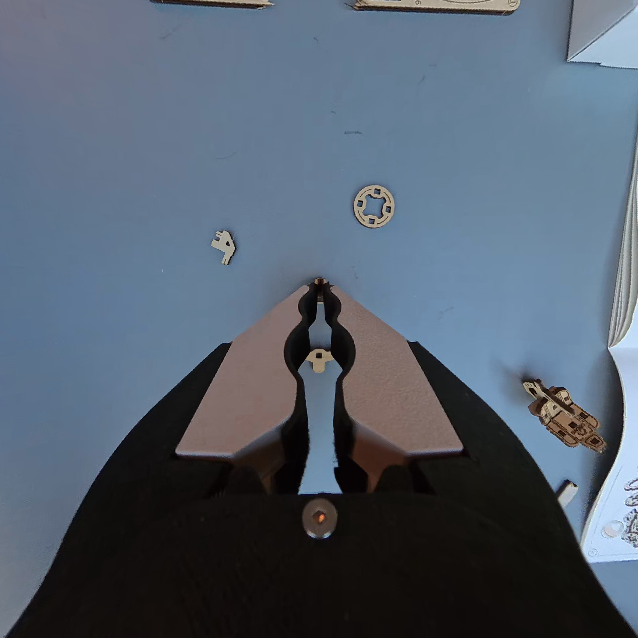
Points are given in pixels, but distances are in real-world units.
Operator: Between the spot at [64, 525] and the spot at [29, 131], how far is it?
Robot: The Euclidean distance from the spot at [29, 131] to the spot at [64, 525] measures 21.3 centimetres.
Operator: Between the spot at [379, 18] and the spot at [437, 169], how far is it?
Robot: The Euclidean distance from the spot at [437, 169] to the spot at [379, 18] measures 7.8 centimetres.
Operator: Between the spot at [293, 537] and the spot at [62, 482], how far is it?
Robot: The Euclidean distance from the spot at [62, 482] to the spot at [293, 537] measures 19.7 centimetres.
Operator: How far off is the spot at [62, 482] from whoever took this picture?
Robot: Seen from the camera, the spot at [62, 482] lies at a depth of 17.4 centimetres.
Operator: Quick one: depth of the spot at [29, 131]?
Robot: The camera is separated from the spot at [29, 131] by 14.5 centimetres.
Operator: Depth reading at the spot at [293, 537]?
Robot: The distance from the camera to the spot at [293, 537] comes out to 4.9 centimetres.
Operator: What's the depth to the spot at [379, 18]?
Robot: Relative to the camera, the spot at [379, 18] sits at a depth of 14.4 centimetres.
